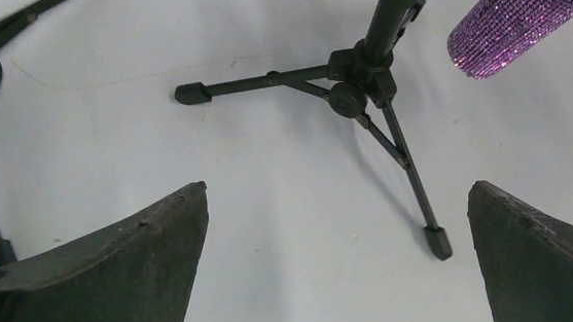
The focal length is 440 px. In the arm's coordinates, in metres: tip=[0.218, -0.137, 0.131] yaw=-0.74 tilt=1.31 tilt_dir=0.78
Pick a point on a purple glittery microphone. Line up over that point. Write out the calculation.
Purple glittery microphone: at (526, 6)
Spot straight below the gripper: (305, 259)
Error right in the image ≈ 0.083 m
Error up in the image ≈ 0.088 m
Image right, in the arm's axes = (cos(yaw), sin(yaw)) = (cos(-0.74), sin(-0.74)) = (0.738, -0.674)
Image up, in the arm's axes = (-sin(yaw), cos(yaw)) = (0.674, 0.738)
Move = error right · image right + error up · image up = 0.083 · (0.738, -0.674) + 0.088 · (0.674, 0.738) = (0.121, 0.009) m
New position = tip + move = (0.218, -0.137) + (0.121, 0.009) = (0.339, -0.128) m
Length of the move = √(0.121² + 0.009²) = 0.121 m
Already lined up (within 0.02 m)? 0.121 ≥ 0.02, so no
